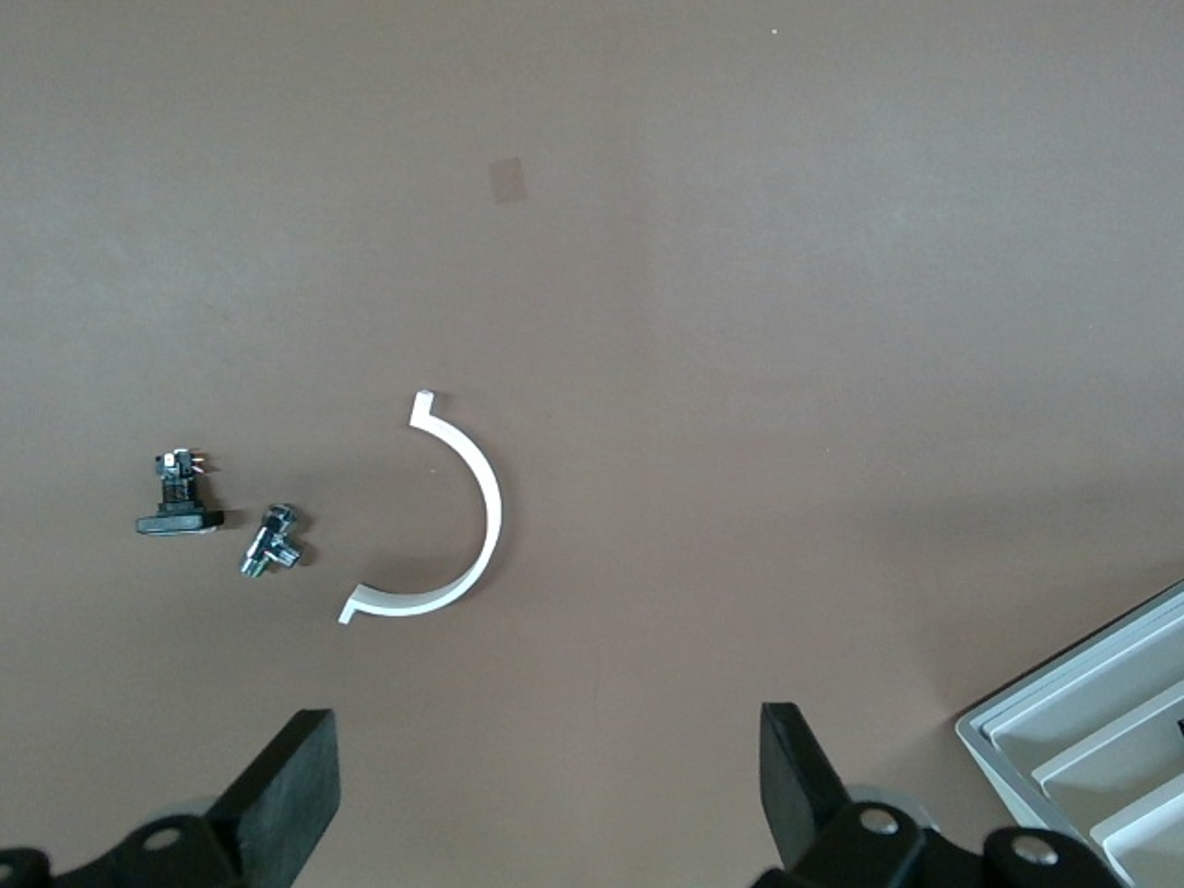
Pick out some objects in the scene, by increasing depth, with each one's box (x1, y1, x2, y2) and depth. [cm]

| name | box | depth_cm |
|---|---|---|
| white compartment tray | [956, 583, 1184, 888] | 50.7 |
| black electronic component | [135, 450, 224, 536] | 54.5 |
| white curved plastic strip | [339, 390, 503, 623] | 56.2 |

